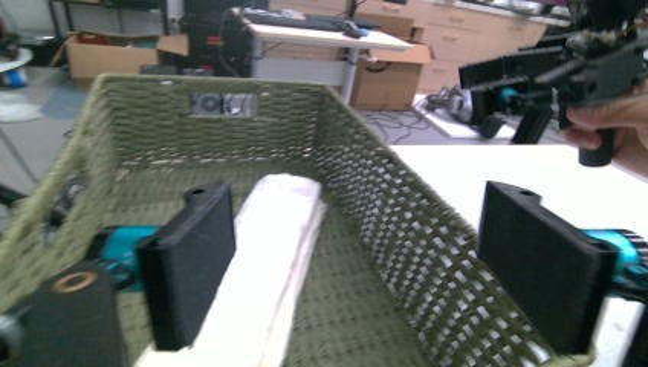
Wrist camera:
> Estimate depth: the cloth located at <268, 253>.
A) 65.7 centimeters
B) 30.9 centimeters
B
> Estimate depth: the spot at pixel <448, 303>.
A) 8.8 centimeters
B) 14.3 centimeters
C) 37.3 centimeters
D) 23.1 centimeters
D
> Estimate depth: the spot at pixel <436, 245>.
A) 24.1 centimeters
B) 15.5 centimeters
A
> Estimate depth: the basket located at <367, 190>.
A) 33.5 centimeters
B) 18.8 centimeters
A
> Estimate depth: the spot at pixel <167, 253>.
A) 2.1 centimeters
B) 6.3 centimeters
C) 3.7 centimeters
D) 10.7 centimeters
B
